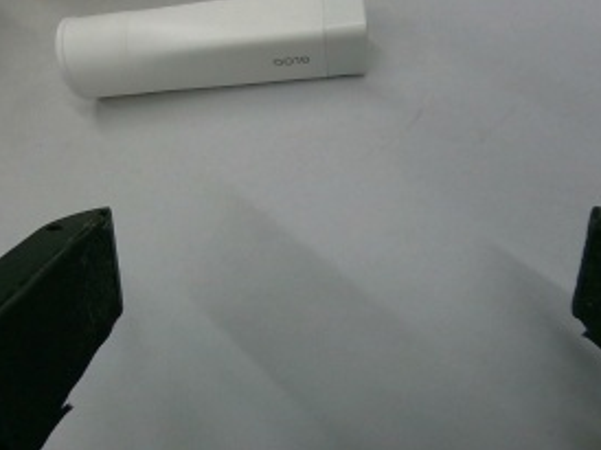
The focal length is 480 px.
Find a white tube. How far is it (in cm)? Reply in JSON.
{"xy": [277, 36], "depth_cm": 13.1}
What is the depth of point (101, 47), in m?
0.13
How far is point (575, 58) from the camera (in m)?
0.14
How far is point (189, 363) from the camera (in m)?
0.11
